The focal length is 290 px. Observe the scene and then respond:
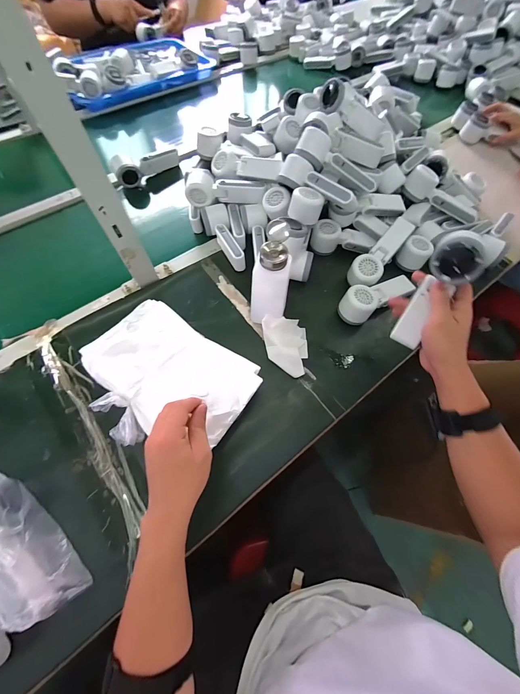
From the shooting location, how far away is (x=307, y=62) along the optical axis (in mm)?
965

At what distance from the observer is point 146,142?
971 mm

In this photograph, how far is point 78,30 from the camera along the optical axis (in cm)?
109.3

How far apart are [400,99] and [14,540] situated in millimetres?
1110

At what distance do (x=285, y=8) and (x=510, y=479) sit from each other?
5.555 feet

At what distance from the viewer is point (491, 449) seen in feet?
1.134

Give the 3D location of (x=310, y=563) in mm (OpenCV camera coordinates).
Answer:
(85, 355, 491)

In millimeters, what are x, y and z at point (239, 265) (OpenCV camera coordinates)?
(-40, -165, 562)

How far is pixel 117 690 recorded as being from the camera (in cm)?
26.3

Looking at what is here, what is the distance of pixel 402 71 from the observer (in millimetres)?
938

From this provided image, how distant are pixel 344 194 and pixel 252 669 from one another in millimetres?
735

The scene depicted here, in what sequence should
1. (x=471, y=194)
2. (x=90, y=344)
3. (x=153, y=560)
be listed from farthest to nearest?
(x=471, y=194), (x=90, y=344), (x=153, y=560)

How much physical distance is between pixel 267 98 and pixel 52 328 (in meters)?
1.237

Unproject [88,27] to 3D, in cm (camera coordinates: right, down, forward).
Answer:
(-67.3, -126.1, 107.6)

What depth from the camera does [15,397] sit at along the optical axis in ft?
1.546

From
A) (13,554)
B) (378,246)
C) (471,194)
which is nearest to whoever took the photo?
(13,554)

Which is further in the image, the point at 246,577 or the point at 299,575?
the point at 246,577

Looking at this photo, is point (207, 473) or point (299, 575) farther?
point (299, 575)

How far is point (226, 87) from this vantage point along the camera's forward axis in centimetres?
103.2

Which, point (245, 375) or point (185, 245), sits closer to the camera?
point (245, 375)

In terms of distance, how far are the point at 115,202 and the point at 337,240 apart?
40.0 cm

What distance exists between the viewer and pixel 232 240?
56.0 cm

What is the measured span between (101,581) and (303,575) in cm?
30.3
